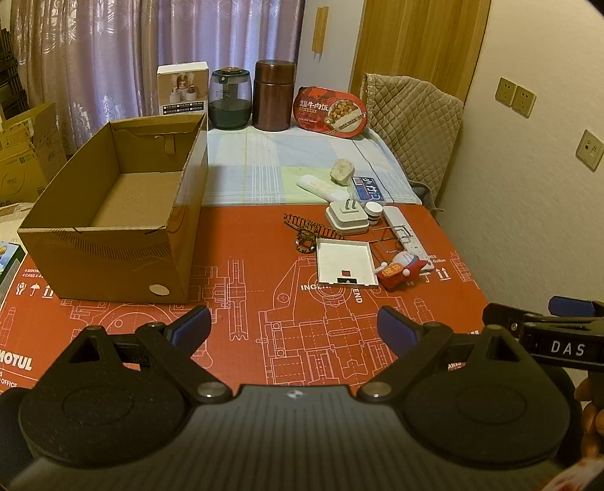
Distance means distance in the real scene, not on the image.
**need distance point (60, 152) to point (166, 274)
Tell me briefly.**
They're about 1.265 m apart.

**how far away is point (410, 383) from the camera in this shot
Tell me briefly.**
Looks like 0.061 m.

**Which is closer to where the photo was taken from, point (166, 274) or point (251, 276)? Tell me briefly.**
Point (166, 274) is closest.

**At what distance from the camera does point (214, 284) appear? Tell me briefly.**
It's roughly 0.360 m from the lens.

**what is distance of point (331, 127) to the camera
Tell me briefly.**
0.738 m from the camera.

